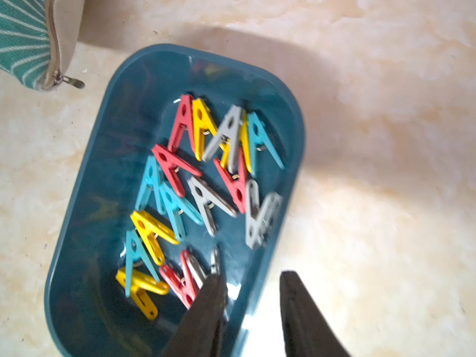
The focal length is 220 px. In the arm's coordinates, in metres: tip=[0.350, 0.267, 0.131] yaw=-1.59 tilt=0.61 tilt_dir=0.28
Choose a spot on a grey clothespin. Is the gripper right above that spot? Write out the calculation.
Grey clothespin: pixel (261, 220)
Where the gripper would land: (272, 255)
Error right in the picture ≈ -0.014 m
Error up in the picture ≈ 0.017 m
Picture right, in the arm's axes = (cos(yaw), sin(yaw)) = (cos(-1.59), sin(-1.59)) = (-0.019, -1.000)
Picture up, in the arm's axes = (-sin(yaw), cos(yaw)) = (1.000, -0.019)
Move = error right * picture right + error up * picture up = -0.014 * (-0.019, -1.000) + 0.017 * (1.000, -0.019) = (0.017, 0.014) m
Target = tip + move = (0.350, 0.267) + (0.017, 0.014) = (0.367, 0.281) m
Distance to move = sqrt(0.017^2 + 0.014^2) = 0.022 m
Lined up (within 0.02 m)? 0.022 >= 0.02, so no
